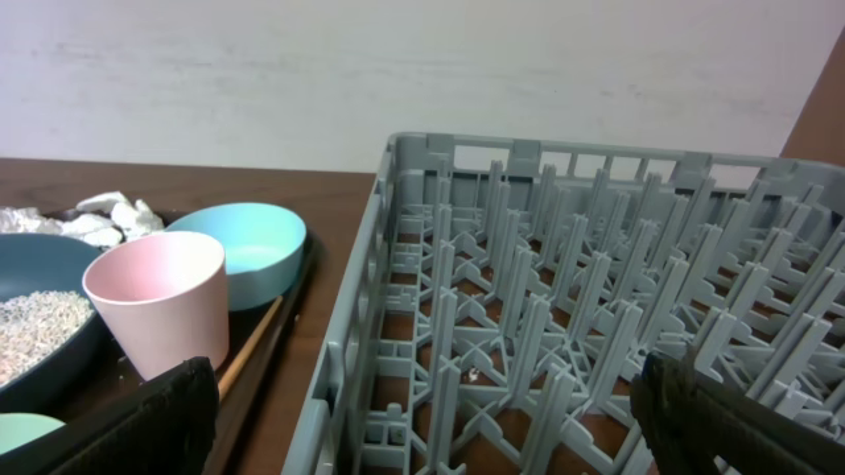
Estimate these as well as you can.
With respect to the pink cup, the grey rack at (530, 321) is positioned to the right in the frame.
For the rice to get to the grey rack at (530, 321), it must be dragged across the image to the right.
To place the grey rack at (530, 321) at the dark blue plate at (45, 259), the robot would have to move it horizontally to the left in the image.
